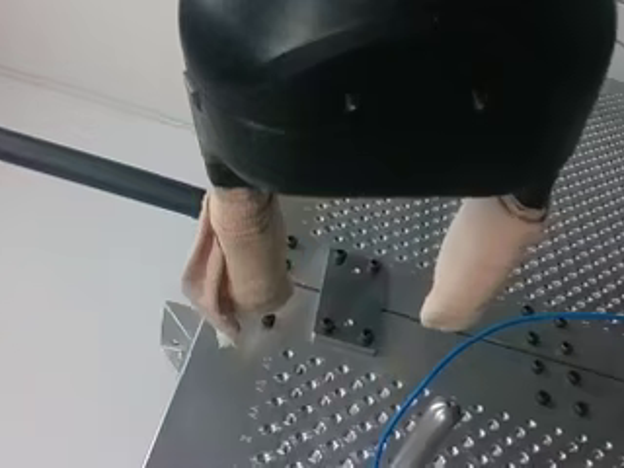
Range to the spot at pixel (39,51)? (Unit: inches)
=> 68.1 in.
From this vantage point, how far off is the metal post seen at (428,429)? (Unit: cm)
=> 21.4 cm.
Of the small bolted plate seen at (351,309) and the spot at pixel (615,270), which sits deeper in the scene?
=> The spot at pixel (615,270).
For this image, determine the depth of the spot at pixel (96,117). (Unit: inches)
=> 67.5 in.
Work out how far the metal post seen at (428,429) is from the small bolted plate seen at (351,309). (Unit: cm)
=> 23.7 cm.
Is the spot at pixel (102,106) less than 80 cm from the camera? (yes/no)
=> No.
